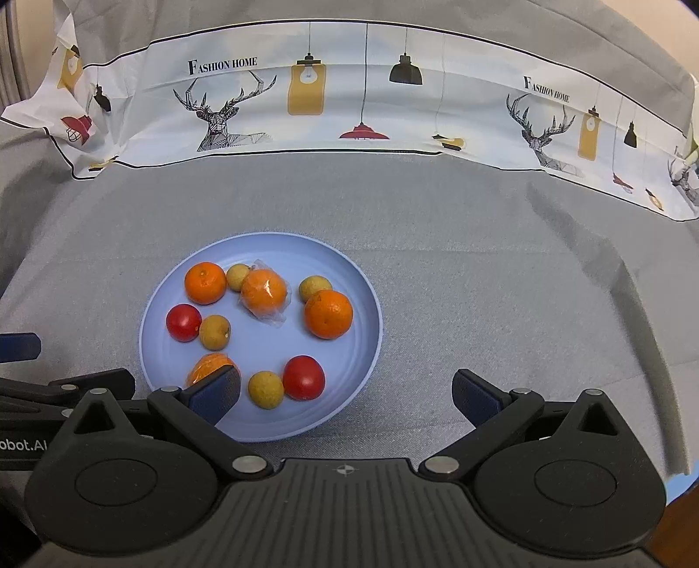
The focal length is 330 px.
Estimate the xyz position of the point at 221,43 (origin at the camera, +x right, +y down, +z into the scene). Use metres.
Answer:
(-0.218, -0.431, 0.410)

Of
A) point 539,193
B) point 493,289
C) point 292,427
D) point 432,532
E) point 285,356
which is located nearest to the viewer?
point 432,532

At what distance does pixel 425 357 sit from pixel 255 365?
136mm

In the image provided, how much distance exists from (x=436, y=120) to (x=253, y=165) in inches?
13.12

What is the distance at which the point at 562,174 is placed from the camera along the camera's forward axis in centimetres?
49.7

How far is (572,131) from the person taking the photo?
52.0cm

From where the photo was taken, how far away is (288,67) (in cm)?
45.9

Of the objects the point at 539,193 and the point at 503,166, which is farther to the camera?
the point at 503,166

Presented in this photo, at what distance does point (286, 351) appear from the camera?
25.4cm

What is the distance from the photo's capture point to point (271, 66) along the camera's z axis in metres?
0.455

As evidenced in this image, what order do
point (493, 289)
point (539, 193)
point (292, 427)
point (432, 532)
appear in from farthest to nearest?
point (539, 193)
point (493, 289)
point (292, 427)
point (432, 532)

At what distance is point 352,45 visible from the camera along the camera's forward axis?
17.33 inches

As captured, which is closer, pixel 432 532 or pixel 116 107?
pixel 432 532

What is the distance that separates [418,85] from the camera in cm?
47.2

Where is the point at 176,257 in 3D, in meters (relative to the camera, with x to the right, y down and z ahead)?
(-0.182, -0.038, 0.313)

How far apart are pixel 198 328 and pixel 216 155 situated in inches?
12.46

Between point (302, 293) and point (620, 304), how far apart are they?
37.9cm

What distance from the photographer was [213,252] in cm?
29.3

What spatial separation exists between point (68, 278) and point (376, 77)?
21.53 inches

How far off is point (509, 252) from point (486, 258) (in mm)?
36

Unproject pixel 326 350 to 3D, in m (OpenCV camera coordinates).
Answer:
(-0.017, 0.045, 0.254)

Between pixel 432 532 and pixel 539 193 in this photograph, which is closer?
pixel 432 532

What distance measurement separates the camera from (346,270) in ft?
0.948
